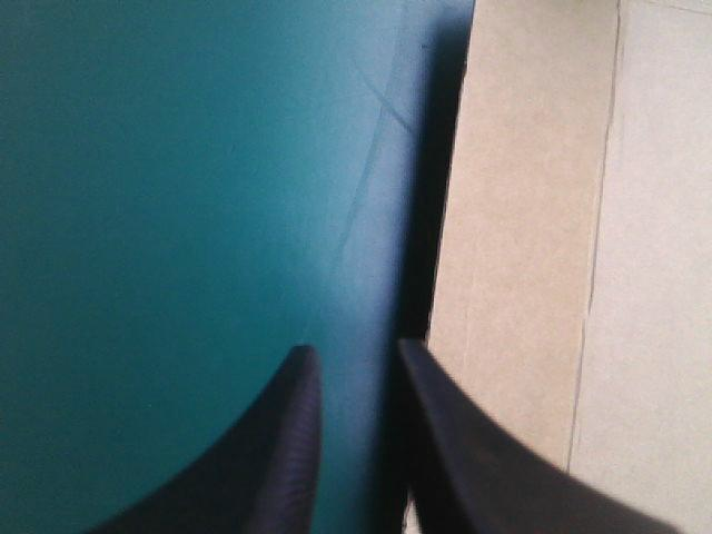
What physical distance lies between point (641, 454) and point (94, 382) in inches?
10.31

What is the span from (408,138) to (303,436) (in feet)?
0.67

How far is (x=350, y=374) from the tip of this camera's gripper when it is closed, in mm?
144

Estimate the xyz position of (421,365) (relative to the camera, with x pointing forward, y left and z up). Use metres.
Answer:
(0.104, -0.013, -0.024)

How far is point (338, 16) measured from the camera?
268mm

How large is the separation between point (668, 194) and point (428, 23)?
148 millimetres

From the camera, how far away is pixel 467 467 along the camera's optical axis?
0.07 m

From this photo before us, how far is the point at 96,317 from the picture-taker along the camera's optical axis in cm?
25.1

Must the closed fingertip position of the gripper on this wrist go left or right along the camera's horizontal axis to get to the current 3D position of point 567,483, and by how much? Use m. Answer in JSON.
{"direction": "right", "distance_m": 0.024}

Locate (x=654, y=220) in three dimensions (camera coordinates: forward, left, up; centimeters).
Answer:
(27.9, -15.2, 0.9)

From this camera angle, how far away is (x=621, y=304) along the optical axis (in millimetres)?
275

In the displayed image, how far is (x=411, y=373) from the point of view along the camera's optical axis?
9.9 centimetres

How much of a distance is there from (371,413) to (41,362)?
15.0cm

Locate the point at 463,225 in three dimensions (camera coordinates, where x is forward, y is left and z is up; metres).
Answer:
(0.258, -0.052, 0.007)

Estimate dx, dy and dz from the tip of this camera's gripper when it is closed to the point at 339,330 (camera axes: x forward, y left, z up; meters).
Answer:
(0.141, 0.007, -0.012)

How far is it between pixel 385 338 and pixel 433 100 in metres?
0.12

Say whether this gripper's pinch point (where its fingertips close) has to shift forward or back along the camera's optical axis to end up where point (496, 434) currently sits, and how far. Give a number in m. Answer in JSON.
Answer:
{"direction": "back", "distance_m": 0.041}

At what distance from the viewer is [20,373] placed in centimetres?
24.6

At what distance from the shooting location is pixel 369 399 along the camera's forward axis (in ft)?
0.86

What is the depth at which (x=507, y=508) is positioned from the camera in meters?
0.06

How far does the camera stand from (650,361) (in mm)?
275

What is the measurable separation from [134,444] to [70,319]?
6.3 centimetres
